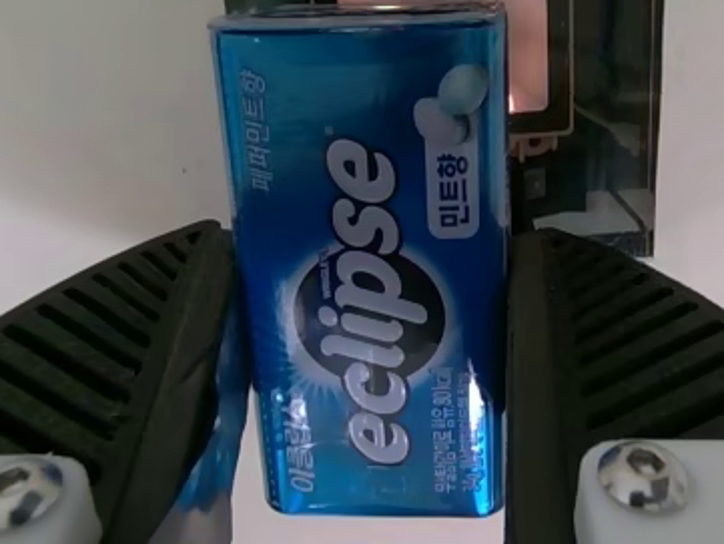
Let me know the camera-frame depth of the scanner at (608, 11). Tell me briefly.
It's roughly 11.8 cm from the lens.
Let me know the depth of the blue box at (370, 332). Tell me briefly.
It's roughly 11.2 cm from the lens.
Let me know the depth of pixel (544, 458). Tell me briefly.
It's roughly 7.8 cm from the lens.
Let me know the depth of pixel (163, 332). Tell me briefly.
It's roughly 10.0 cm from the lens.
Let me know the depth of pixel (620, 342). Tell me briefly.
It's roughly 9.5 cm from the lens.
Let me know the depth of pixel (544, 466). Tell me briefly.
It's roughly 7.8 cm from the lens.
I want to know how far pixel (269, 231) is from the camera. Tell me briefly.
Depth: 10.8 cm.
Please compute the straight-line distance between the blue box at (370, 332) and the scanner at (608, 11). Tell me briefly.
Roughly 6.3 cm in a straight line.
